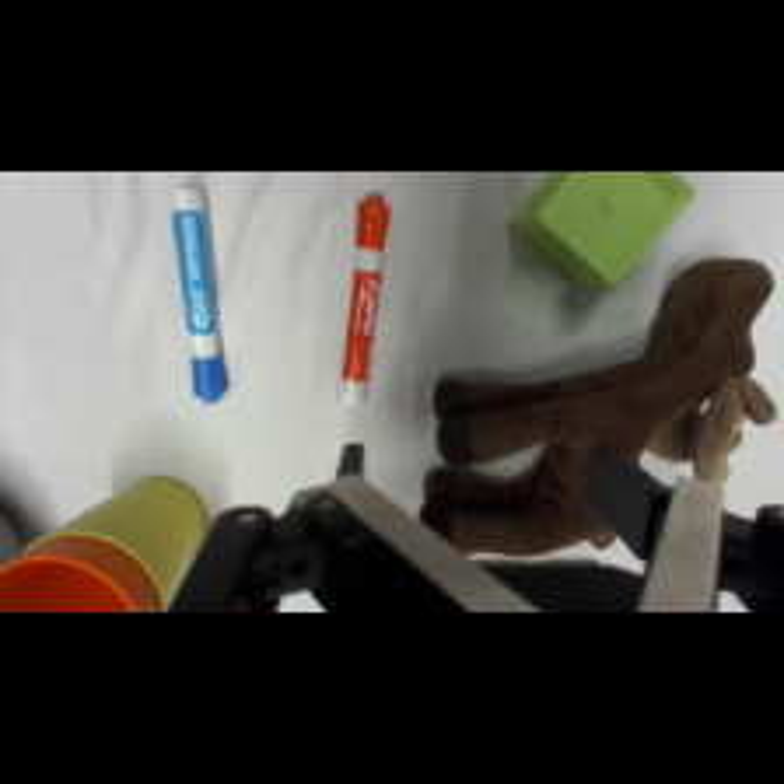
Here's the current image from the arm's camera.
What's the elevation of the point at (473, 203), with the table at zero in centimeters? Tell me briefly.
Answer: Its height is 0.0 cm.
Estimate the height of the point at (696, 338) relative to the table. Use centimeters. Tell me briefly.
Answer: It's 3.3 cm up.
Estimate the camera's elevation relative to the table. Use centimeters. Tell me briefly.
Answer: It's 26.1 cm up.
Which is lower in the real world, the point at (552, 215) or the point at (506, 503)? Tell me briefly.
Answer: The point at (506, 503) is lower.
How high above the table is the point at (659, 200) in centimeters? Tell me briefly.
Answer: Its height is 4.5 cm.
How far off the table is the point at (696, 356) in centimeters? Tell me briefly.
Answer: It's 3.7 cm up.
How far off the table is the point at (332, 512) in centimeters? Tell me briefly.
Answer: Its height is 16.9 cm.
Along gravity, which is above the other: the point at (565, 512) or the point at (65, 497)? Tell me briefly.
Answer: The point at (565, 512) is higher.
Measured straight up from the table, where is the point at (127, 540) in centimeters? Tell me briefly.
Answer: Its height is 7.1 cm.
